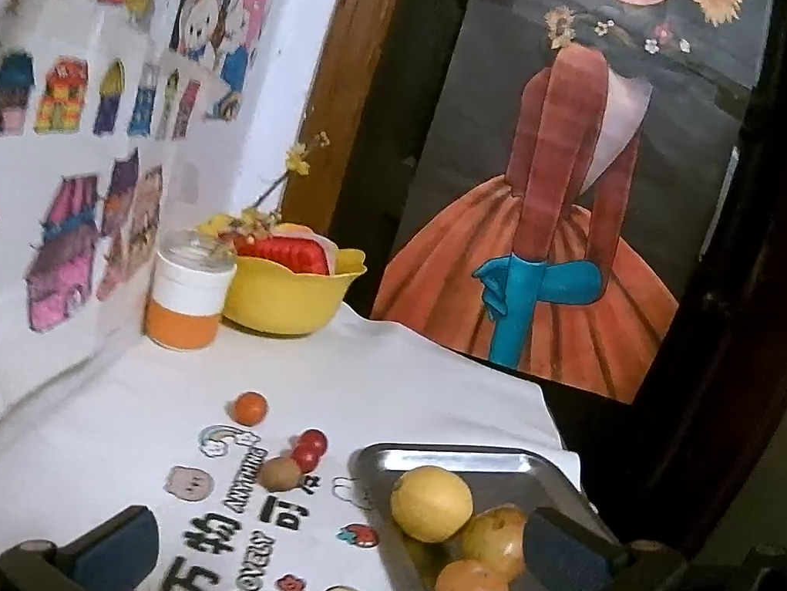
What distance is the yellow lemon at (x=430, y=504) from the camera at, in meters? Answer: 0.390
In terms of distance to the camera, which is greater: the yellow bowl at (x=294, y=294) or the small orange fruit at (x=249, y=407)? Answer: yellow bowl
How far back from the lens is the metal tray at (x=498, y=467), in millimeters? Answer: 525
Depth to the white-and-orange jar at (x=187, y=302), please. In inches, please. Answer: 21.8
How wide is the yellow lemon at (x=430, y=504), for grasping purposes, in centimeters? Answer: 5.8
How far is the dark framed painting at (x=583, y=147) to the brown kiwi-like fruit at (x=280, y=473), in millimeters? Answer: 854
